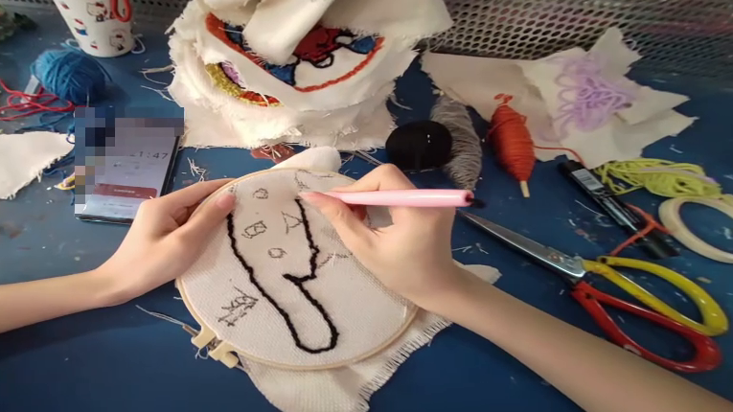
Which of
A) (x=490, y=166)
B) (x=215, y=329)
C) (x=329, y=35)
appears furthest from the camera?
(x=490, y=166)

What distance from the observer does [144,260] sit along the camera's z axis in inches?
6.12

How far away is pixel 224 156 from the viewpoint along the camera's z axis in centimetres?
28.9

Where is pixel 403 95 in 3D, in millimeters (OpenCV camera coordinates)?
(37, -180, 447)

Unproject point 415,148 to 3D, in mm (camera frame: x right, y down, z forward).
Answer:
(37, -68, 327)

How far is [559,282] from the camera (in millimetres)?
366

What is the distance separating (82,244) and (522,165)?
434 mm

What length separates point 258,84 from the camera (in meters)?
0.259

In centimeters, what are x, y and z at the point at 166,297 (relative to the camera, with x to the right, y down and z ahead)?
(-14.5, 9.6, 19.5)

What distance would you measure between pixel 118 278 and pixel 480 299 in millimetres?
242

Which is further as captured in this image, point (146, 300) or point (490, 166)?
point (490, 166)

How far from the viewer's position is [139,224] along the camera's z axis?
164mm

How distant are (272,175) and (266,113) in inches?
3.68

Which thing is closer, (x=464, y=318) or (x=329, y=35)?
(x=464, y=318)

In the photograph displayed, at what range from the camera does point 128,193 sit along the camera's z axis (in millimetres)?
218

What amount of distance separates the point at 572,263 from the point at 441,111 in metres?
0.226

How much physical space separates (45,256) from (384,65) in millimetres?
388

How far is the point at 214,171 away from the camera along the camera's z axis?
27.5cm

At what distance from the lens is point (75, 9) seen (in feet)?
0.774

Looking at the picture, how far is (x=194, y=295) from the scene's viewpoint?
0.591 feet

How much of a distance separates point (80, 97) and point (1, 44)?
204 mm

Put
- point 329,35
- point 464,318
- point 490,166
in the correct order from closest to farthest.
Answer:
point 464,318
point 329,35
point 490,166

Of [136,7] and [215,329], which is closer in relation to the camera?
[215,329]
